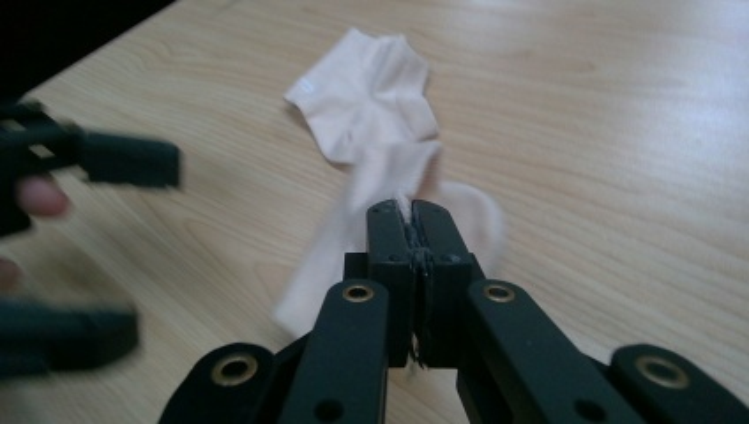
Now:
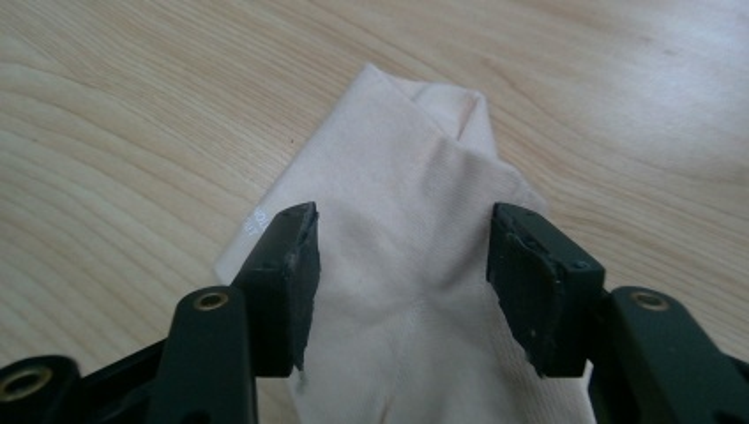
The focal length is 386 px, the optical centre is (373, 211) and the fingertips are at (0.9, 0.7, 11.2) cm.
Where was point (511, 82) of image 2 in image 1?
[423, 33]
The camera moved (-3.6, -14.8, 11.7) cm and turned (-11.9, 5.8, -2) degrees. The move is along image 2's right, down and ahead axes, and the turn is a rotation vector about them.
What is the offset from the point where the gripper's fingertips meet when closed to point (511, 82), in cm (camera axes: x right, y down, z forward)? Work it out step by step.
Same point in image 1: (423, 33)
Lens distortion: small
Corrected for the turn = (423, 33) rotated by (11.9, -5.8, 2) degrees = (396, -72)
Disparity in y = -72 - 82 = -154 px
Pixels from centre = -72 - 211 = -283 px
Depth = (focal length * move down - pixels from centre * move ahead) / disparity = (386 * (-14.8) - (-283) * 11.7) / (-154) = (-5712.8 - (-3311.1)) / (-154) = -2401.7 / (-154) = 15.6 cm
Right of the camera = (x - centre x) * depth / focal length = (511 - 373) * 15.6 / 386 = 5.6 cm
Down from the camera = (y - centre y) * depth / focal length = (82 - 211) * 15.6 / 386 = -5.2 cm
From the fingertips = (right, down, depth) - fingertips = (5.6, -5.2, 15.6) - (0.9, 0.7, 11.2) = (4.7, -5.9, 4.4) cm
Between the fingers? no
